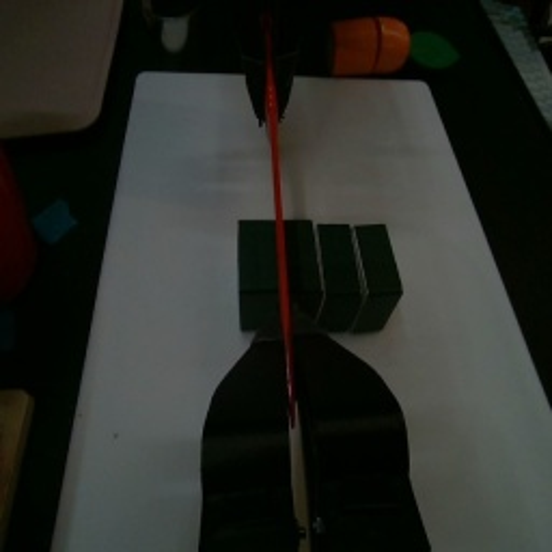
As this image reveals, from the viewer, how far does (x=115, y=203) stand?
241 mm

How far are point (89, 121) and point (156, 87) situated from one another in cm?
6.2

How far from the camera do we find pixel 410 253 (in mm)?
237

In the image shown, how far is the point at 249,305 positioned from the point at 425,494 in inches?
4.67

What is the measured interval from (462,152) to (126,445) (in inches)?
11.93

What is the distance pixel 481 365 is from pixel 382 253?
86mm

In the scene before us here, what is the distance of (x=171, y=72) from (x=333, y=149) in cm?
16.2

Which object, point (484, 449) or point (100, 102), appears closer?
point (484, 449)

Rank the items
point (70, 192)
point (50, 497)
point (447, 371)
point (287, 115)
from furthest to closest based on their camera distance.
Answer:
point (287, 115), point (70, 192), point (447, 371), point (50, 497)

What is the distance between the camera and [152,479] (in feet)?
0.55

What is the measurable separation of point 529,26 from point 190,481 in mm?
849

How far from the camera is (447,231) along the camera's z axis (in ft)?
0.81

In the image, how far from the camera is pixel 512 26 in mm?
645

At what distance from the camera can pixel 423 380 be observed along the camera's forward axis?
0.20 m

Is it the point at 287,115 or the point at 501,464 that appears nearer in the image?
the point at 501,464

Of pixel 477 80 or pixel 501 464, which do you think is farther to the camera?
pixel 477 80

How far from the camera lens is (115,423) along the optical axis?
178 mm

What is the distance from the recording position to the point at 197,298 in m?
0.21

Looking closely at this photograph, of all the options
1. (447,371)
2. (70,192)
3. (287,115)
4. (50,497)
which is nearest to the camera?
(50,497)

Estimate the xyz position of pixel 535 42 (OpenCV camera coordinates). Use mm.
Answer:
(489, -334, 625)

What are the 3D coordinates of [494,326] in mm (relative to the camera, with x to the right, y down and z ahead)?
(142, 24, 216)

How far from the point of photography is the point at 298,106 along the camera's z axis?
0.30 meters

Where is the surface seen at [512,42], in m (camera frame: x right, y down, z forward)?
(0.443, -0.333, 0.623)
